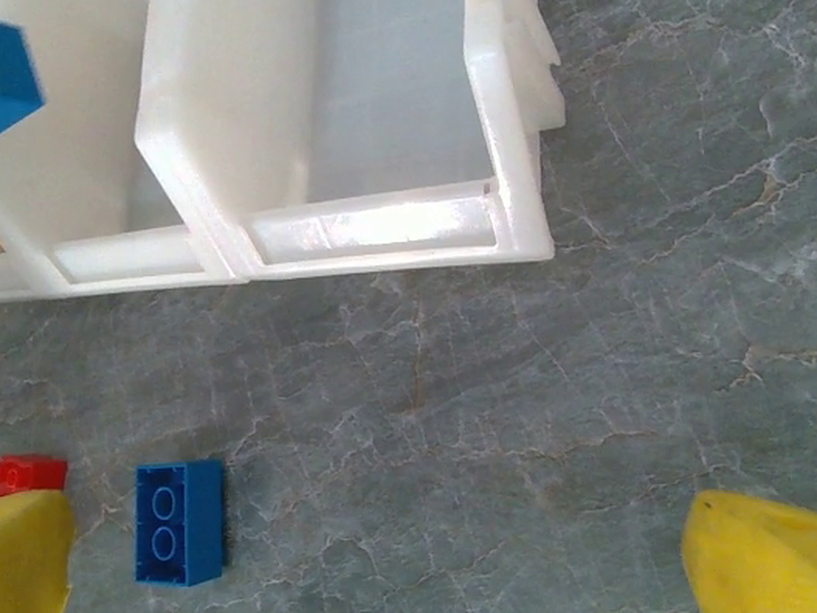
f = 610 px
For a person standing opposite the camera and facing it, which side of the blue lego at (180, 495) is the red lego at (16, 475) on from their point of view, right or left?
right
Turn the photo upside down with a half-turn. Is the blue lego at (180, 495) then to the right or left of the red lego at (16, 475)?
left
